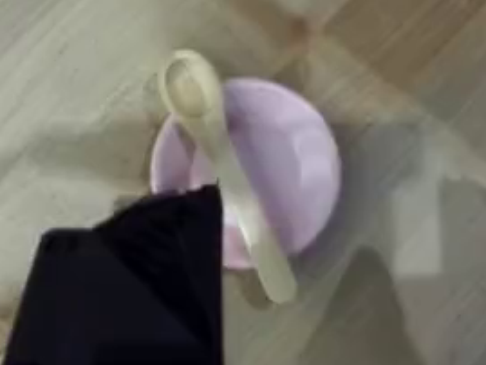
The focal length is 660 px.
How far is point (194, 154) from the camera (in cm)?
27.9
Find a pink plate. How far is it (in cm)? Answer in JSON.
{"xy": [279, 131], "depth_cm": 28.3}
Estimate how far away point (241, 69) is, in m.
0.291
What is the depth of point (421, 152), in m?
0.291
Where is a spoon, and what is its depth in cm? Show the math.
Location: (186, 78)
Edge pixels: (174, 55), (294, 296)
Apparent size = √((294 - 174)² + (296 - 55)²) = 269 px
Real size ≈ 11.0 cm
Depth = focal length · real size / apparent size = 660 · 11.0 / 269 = 27.0 cm
